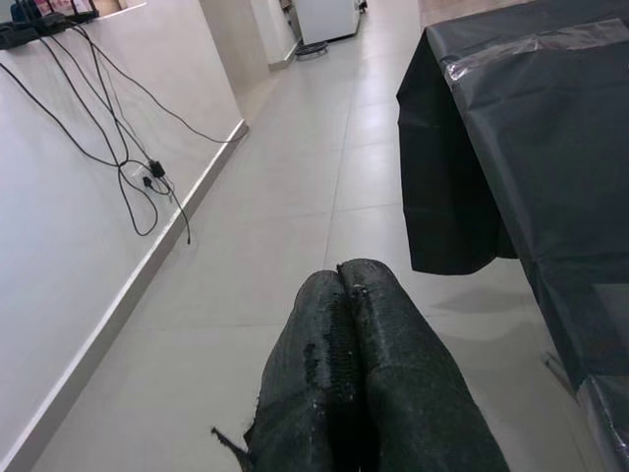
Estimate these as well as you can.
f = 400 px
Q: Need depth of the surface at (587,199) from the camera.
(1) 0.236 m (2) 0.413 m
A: (1)
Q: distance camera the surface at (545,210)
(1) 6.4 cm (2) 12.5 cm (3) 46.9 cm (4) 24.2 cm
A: (4)
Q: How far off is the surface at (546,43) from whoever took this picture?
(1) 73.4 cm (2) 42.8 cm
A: (2)
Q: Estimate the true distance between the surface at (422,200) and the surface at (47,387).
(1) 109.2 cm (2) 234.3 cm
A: (1)
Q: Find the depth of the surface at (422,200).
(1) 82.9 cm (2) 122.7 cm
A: (1)
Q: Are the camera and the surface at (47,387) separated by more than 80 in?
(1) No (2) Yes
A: (1)
